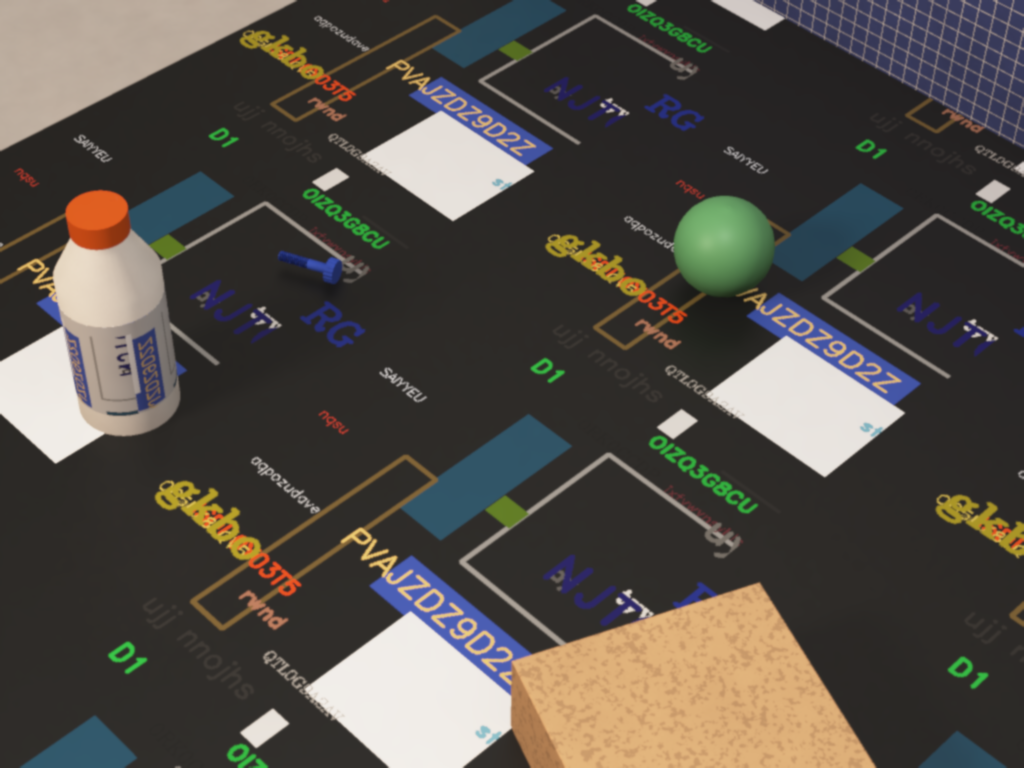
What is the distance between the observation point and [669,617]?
909mm

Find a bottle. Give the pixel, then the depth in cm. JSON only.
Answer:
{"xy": [115, 319], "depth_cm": 99.6}

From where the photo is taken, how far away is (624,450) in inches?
41.38

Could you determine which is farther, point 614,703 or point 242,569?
point 242,569

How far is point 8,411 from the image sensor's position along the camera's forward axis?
3.495 ft

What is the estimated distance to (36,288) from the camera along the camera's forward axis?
1.134m

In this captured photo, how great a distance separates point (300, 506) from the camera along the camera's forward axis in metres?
1.020

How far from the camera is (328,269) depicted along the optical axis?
3.710ft

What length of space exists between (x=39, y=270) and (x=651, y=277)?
35.1 centimetres

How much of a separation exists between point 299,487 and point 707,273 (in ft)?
0.843

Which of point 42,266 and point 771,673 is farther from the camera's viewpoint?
point 42,266

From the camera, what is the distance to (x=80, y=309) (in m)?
0.992

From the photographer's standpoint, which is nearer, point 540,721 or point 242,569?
point 540,721

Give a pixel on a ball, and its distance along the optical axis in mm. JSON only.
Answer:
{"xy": [724, 246], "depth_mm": 1096}

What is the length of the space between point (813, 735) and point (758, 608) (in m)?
0.072

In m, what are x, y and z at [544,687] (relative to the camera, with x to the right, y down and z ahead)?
(0.014, 0.134, 0.880)

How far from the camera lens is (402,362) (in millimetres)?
1096

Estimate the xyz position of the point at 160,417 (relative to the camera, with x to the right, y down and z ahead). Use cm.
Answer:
(-18.6, 1.8, 105.6)

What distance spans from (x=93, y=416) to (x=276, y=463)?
10.1cm
